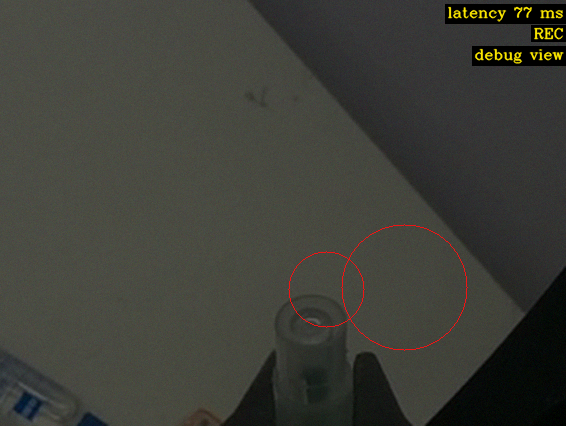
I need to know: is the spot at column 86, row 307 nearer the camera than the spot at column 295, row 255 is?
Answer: Yes.
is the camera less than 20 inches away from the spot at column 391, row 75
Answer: No.
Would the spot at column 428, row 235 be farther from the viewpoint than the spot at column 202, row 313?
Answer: Yes.
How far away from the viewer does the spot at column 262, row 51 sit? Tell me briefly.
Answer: Close to 33.0 inches.
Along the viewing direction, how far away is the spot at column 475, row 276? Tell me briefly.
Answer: Roughly 29.5 inches from the viewpoint.
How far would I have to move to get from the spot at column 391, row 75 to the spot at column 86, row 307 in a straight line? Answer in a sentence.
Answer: The distance is about 17.4 inches.
